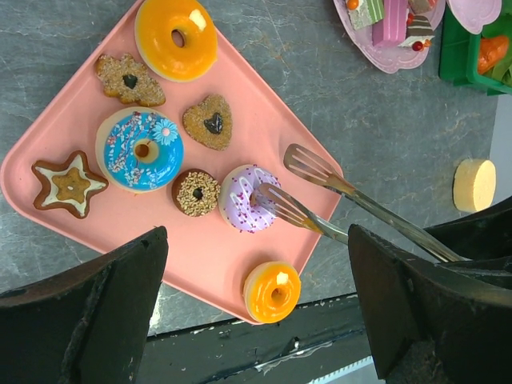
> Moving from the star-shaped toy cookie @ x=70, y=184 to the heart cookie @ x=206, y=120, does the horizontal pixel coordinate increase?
Yes.
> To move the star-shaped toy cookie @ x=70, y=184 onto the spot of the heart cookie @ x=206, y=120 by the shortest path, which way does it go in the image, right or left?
Right.
